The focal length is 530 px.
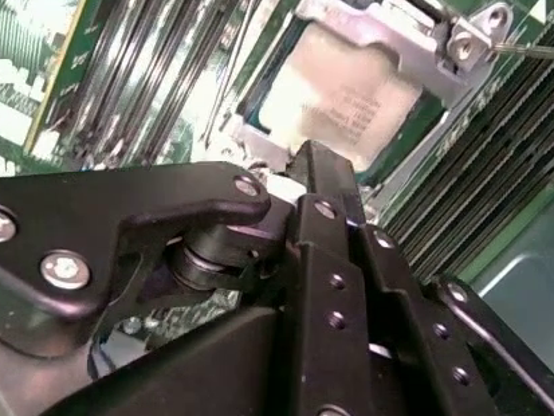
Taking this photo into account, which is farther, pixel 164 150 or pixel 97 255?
pixel 164 150

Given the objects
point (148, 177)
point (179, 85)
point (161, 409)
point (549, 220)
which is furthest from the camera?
point (549, 220)

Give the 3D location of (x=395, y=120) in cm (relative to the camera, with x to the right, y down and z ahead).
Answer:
(3.9, -2.9, 17.6)

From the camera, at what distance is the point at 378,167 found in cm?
19.2

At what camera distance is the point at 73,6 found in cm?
16.8

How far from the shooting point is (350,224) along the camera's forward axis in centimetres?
13.1

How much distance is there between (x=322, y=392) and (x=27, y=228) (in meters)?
0.047

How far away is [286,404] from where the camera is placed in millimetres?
67

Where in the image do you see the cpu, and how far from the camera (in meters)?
(334, 116), 0.177 meters

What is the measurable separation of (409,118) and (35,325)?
14.5 cm

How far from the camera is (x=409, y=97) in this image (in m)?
0.172

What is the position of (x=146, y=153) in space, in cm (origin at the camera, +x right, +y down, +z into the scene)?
(-4.7, -1.9, 19.1)

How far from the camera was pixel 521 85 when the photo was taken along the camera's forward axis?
17.5 cm

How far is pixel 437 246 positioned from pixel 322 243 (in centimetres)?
11.1

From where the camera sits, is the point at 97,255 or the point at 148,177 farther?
the point at 148,177

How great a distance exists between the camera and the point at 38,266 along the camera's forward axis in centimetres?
7.1

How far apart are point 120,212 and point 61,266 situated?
1.9 centimetres

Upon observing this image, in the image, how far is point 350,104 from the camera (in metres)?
0.174
